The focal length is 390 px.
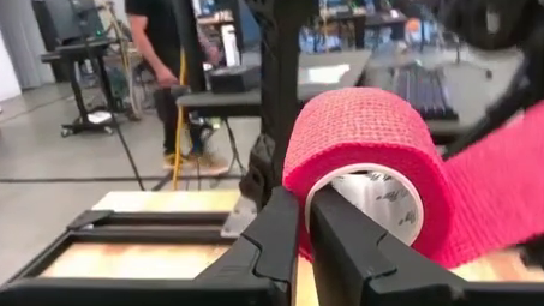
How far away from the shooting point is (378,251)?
6.8cm

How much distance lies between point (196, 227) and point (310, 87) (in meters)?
0.47

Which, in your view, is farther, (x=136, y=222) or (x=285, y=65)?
(x=136, y=222)

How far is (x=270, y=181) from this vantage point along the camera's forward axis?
553mm

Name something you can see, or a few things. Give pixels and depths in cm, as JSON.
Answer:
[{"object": "white core", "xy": [381, 199], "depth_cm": 10.4}]

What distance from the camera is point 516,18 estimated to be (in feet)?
0.84

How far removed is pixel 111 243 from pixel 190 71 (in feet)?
1.73

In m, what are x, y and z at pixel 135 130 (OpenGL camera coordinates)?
(-1.470, 0.248, -4.159)

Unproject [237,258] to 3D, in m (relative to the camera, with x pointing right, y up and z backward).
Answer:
(-0.006, -0.017, -0.064)

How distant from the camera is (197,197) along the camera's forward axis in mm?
778

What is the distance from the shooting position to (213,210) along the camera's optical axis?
715 mm

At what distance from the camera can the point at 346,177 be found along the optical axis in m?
0.10

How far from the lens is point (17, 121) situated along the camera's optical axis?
16.544ft

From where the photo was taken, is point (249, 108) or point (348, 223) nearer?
point (348, 223)

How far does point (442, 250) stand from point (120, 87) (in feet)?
14.97

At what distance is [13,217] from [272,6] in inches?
115.23

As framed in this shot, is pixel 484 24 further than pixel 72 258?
No

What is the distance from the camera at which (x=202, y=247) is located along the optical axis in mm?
632
